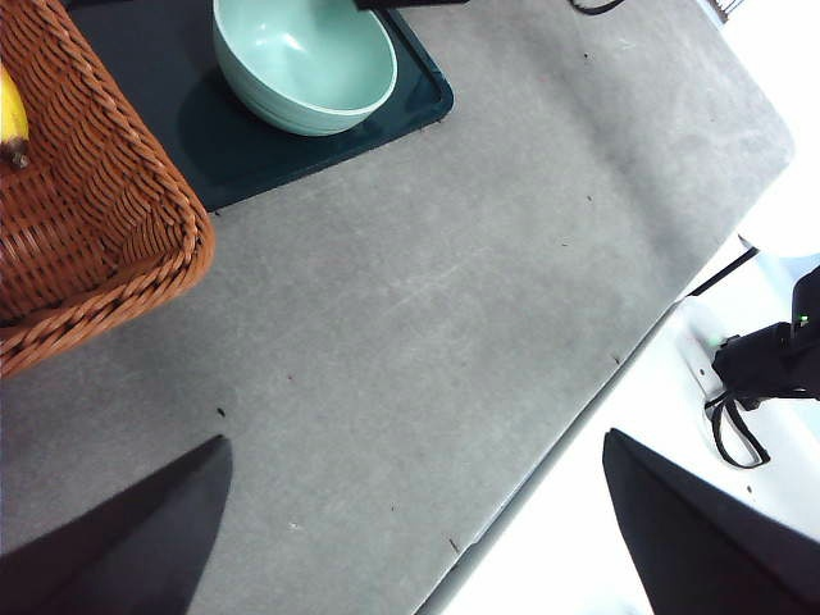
Tell me the horizontal and vertical moves to align the end effector with the banana. left by 19.1 centimeters, then up by 6.2 centimeters
distance left right from fingers to the wicker basket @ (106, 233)? left by 16.3 centimeters
what depth is the banana at 27.2 centimeters
Question for the scene: gripper goes 40 centimeters ahead in its facing direction — is the wicker basket still beyond it? no
